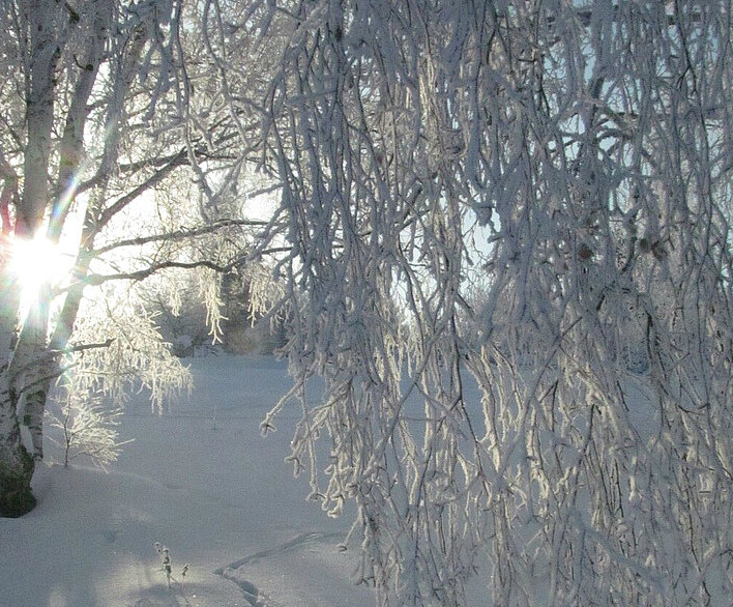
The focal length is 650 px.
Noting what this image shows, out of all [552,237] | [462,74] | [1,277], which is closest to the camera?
[552,237]

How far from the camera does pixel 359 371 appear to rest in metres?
1.48

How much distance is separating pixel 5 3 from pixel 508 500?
9.34 feet

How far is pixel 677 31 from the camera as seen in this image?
1.65 m

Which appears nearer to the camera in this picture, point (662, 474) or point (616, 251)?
point (662, 474)

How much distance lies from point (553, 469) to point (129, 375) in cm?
577

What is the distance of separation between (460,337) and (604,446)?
469mm

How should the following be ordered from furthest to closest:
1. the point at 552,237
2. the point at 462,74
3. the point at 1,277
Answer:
the point at 1,277, the point at 462,74, the point at 552,237

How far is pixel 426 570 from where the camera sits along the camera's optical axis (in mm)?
1502

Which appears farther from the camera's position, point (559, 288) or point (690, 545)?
point (690, 545)

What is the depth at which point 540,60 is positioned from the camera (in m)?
1.57

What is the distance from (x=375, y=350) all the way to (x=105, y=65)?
4327mm

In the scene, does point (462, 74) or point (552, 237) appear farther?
point (462, 74)

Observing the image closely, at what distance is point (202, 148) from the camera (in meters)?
5.17

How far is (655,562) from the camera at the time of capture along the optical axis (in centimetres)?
168

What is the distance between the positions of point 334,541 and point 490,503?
11.4 feet

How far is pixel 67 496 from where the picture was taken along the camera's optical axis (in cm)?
523

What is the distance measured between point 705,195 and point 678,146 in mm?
143

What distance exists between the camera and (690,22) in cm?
172

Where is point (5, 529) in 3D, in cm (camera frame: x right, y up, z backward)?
(-247, -155, -445)

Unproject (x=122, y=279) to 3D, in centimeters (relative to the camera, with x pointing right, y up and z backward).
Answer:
(-197, 20, -523)

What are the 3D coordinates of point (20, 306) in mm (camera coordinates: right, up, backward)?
(-2862, -21, -5331)

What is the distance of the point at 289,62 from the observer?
1588 millimetres
